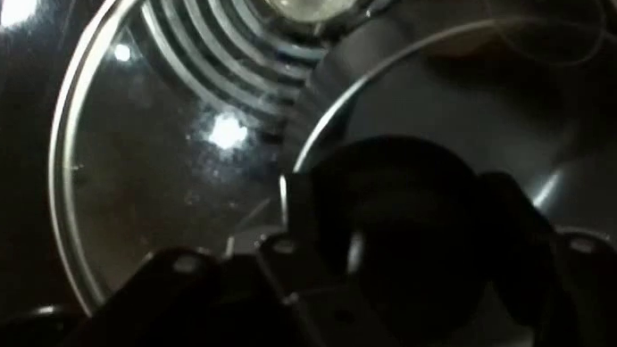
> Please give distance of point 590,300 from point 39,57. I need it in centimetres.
The distance is about 32.0 centimetres.
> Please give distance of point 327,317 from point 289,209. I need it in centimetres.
The distance is about 5.3 centimetres.
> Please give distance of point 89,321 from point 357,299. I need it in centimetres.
The distance is about 4.2 centimetres.
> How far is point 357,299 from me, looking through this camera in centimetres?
I'd estimate 10.3 centimetres.
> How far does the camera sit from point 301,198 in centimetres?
Depth: 15.3 centimetres.
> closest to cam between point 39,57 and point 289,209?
Point 289,209 sits closer.
